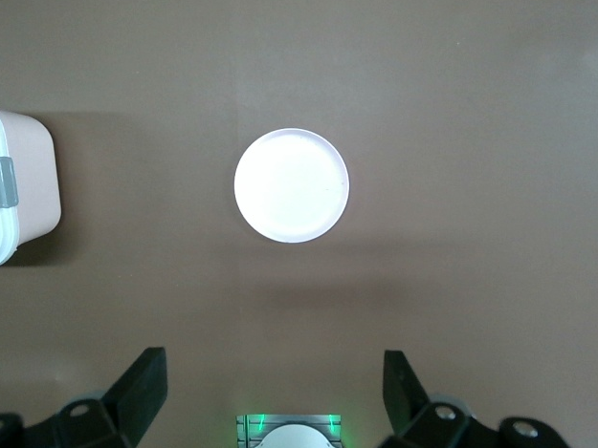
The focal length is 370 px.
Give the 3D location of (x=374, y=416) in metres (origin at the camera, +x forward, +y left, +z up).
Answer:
(0.687, -0.142, -0.360)

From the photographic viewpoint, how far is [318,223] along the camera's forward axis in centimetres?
62.1

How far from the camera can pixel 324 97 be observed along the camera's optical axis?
1.937ft

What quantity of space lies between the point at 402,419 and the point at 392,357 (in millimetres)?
28

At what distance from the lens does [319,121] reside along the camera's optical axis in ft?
1.960

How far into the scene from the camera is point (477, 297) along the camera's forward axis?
0.641 m

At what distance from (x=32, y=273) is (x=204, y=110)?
1.399 ft

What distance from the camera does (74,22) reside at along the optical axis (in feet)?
1.909

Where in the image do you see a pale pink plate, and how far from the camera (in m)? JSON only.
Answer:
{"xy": [292, 184], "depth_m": 0.614}

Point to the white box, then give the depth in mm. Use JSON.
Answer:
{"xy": [23, 184], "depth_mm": 515}

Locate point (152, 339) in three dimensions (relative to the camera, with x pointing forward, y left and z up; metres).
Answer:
(0.673, 0.266, -0.211)

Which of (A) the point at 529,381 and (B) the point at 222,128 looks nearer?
(B) the point at 222,128

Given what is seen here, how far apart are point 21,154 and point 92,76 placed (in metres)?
0.171

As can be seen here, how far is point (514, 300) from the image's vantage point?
25.21 inches

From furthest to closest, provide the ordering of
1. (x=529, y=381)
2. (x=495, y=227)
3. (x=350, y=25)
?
(x=529, y=381), (x=495, y=227), (x=350, y=25)

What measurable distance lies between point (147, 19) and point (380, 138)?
41.2 cm

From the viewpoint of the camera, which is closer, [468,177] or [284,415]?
[468,177]

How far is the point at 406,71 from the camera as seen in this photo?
0.580 m

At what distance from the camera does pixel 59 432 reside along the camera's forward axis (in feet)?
0.322
